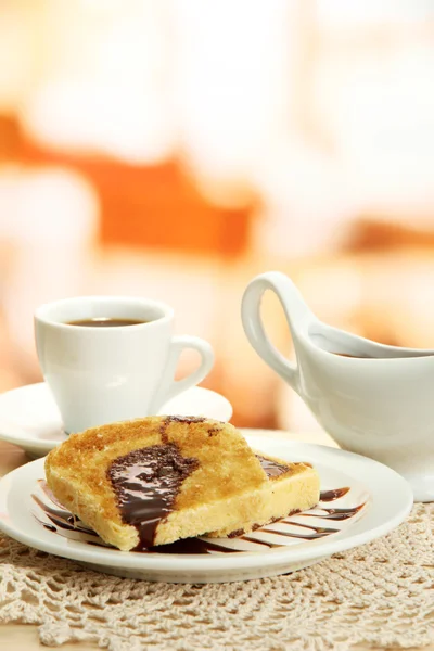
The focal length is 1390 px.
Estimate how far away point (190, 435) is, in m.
0.622
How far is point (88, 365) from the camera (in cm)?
72.5
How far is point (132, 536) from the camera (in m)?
0.564
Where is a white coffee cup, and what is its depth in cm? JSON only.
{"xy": [113, 359], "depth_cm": 72.6}
